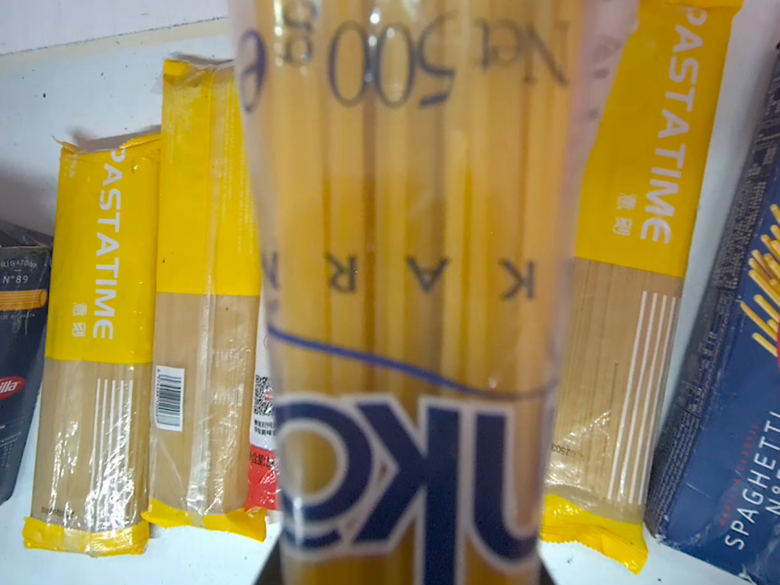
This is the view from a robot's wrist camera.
* **the yellow-ended spaghetti bag @ (91, 453) grip opening:** 7.4cm
